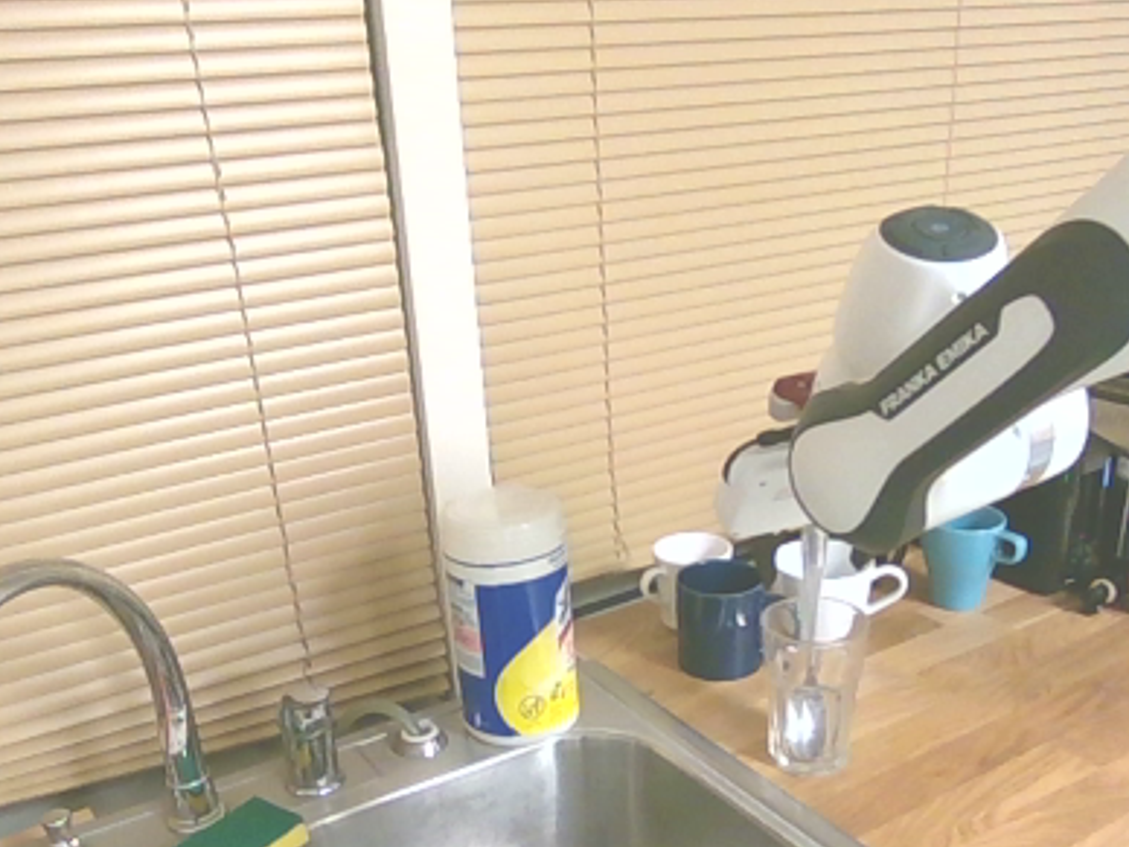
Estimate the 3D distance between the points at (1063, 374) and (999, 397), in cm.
3.4
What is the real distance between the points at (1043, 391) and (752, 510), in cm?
31.5
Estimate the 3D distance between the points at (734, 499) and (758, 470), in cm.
3.2
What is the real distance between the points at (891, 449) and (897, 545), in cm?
6.6
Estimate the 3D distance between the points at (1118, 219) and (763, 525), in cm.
38.9
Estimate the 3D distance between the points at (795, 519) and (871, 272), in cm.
21.7
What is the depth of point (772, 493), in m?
0.827
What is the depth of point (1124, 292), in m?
0.488
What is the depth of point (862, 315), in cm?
71.3
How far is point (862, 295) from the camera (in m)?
0.708
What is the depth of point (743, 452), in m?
0.805
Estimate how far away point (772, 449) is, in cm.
81.0
